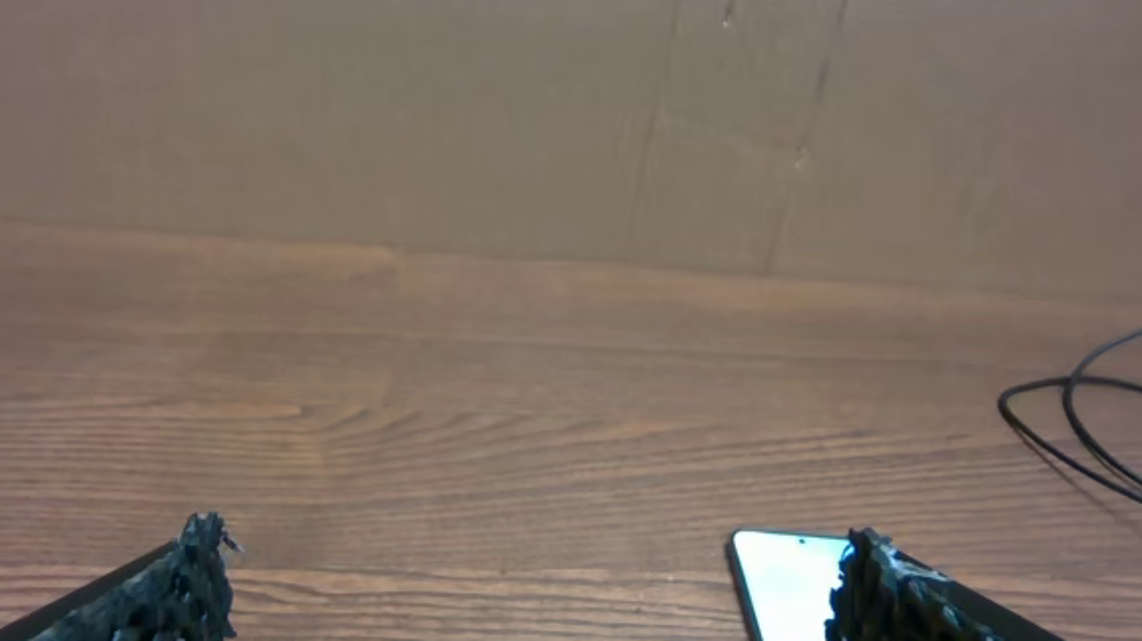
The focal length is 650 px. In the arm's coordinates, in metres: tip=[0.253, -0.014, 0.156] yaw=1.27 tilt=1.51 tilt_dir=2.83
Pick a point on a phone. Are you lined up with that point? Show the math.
Phone: at (786, 566)
Going straight down, the gripper lands: below the image
Error right in the image ≈ 0.141 m
Error up in the image ≈ 0.153 m
Image right, in the arm's axes = (cos(yaw), sin(yaw)) = (cos(1.27), sin(1.27)) = (0.296, 0.955)
Image up, in the arm's axes = (-sin(yaw), cos(yaw)) = (-0.955, 0.296)
Move = error right · image right + error up · image up = 0.141 · (0.296, 0.955) + 0.153 · (-0.955, 0.296) = (-0.104, 0.180) m
Goal = tip + move = (0.253, -0.014) + (-0.104, 0.180) = (0.149, 0.166) m
Length of the move = √((-0.104)² + 0.180²) = 0.208 m
Lined up (within 0.02 m)? 0.208 ≥ 0.02, so no
